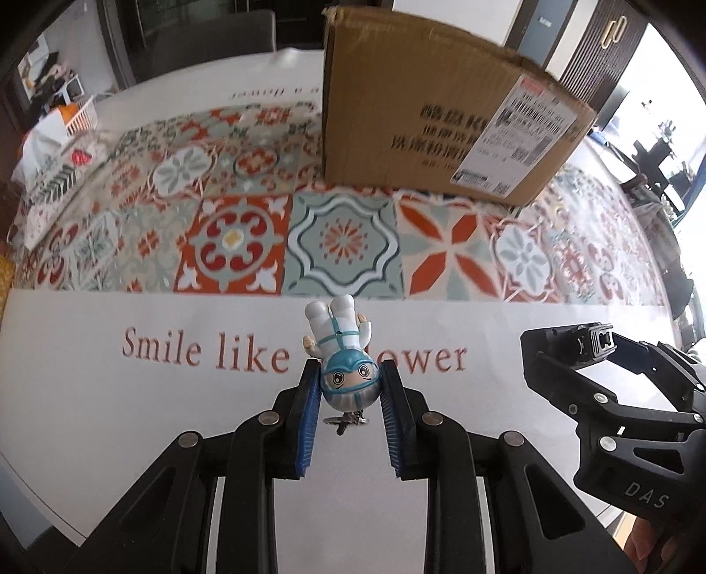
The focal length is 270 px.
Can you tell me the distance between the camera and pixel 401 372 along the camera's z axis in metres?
0.183

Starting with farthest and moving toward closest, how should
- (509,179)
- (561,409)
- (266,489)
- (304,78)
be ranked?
1. (304,78)
2. (509,179)
3. (561,409)
4. (266,489)

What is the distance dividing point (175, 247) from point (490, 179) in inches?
11.79

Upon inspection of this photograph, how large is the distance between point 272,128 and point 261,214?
0.142 meters

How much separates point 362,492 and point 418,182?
10.20 inches

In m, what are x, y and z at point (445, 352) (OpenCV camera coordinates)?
(0.071, 0.039, 0.191)

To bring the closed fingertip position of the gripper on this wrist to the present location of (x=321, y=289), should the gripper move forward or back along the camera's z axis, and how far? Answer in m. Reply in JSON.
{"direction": "forward", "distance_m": 0.069}

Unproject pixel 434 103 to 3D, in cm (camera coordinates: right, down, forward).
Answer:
(6.1, -14.1, 14.9)

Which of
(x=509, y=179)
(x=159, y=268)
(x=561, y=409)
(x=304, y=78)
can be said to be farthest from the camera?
(x=304, y=78)

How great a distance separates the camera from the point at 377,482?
6.01 inches

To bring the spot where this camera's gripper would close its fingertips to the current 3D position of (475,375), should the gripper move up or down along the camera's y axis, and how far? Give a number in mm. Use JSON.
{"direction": "down", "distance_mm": 22}

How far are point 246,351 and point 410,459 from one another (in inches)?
5.68

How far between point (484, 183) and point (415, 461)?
253 millimetres

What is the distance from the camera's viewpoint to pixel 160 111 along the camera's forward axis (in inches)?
11.46

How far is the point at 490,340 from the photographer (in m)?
0.198

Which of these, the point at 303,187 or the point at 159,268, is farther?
the point at 303,187

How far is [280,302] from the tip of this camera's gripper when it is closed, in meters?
0.087

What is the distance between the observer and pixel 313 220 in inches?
8.75

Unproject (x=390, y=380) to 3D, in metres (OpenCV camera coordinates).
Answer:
(0.016, 0.031, 0.101)

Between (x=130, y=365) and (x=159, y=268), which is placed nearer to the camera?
(x=130, y=365)

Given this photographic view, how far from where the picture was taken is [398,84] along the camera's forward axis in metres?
0.138

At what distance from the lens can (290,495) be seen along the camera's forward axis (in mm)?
144

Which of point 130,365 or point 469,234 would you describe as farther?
point 469,234

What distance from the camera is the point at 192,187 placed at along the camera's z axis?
22.8 centimetres

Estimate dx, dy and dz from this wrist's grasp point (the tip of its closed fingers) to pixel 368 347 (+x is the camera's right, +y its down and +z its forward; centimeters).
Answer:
(1.3, -0.2, 5.6)

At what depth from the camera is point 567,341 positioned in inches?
3.98

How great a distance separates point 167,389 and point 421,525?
0.210m
